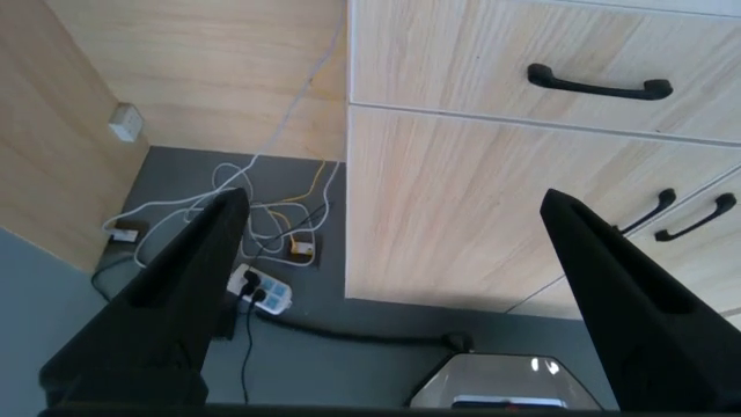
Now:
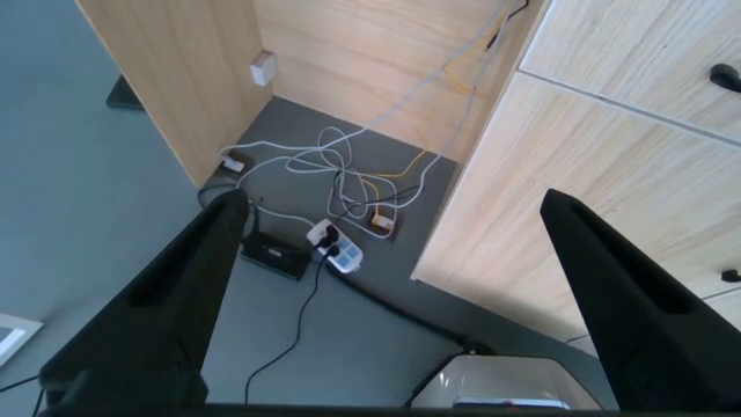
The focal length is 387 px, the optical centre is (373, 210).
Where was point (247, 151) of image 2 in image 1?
[135, 216]
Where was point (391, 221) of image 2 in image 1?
[311, 245]
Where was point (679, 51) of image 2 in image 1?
[491, 60]
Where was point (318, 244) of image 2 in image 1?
[242, 293]
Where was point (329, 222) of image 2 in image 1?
[246, 267]
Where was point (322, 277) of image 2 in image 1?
[254, 327]
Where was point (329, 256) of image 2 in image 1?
[256, 302]
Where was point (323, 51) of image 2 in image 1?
[185, 90]
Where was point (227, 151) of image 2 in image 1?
[112, 223]
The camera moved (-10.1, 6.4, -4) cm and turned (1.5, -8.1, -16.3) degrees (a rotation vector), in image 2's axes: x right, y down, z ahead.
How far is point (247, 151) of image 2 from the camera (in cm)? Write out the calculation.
Same point in image 1: (135, 216)
Lens distortion: small
Without the rotation = (135, 216) rotated by (-1.5, 8.1, 16.3) degrees = (210, 170)
Shift in x = 210 − 247 = -37 px
Pixels from centre = 210 − 373 = -163 px
Depth = (focal length × move right − pixels from centre × move ahead) / shift = (387 × (-10.1) − (-163) × (-4)) / (-37) = (-3908.7 − 652) / (-37) = -4560.7 / (-37) = 123.3 cm
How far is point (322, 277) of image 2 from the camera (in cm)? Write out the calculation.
Same point in image 1: (254, 327)
Lens distortion: small
Without the rotation = (254, 327) rotated by (-1.5, 8.1, 16.3) degrees = (282, 304)
Shift in x = 282 − 322 = -40 px
Pixels from centre = 282 − 373 = -91 px
Depth = (focal length × move right − pixels from centre × move ahead) / shift = (387 × (-10.1) − (-91) × (-4)) / (-40) = (-3908.7 − 364) / (-40) = -4272.7 / (-40) = 106.8 cm
